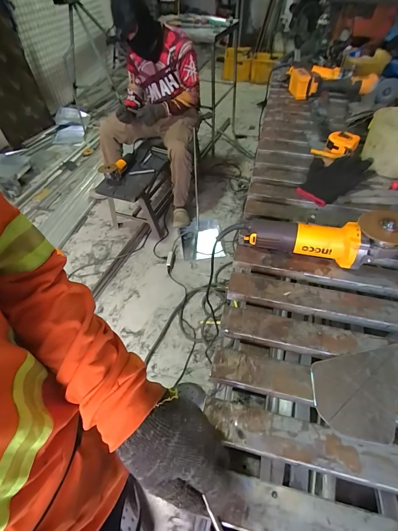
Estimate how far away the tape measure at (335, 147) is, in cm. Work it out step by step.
Endpoints: (310, 153), (360, 136)
True span ≈ 15.1 cm
Span in the image = √((360 − 310)² + (153 − 136)²) = 53 px
Focal length ≈ 280 px
Distance from the camera = focal length × true span / span in the image = 280 × 15.1 / 53 = 79.8 cm
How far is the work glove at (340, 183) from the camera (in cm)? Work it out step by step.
Endpoints: (300, 197), (359, 156)
True span ≈ 18.0 cm
Span in the image = √((359 − 300)² + (197 − 156)²) = 72 px
Distance from the camera = focal length × true span / span in the image = 280 × 18.0 / 72 = 70.0 cm
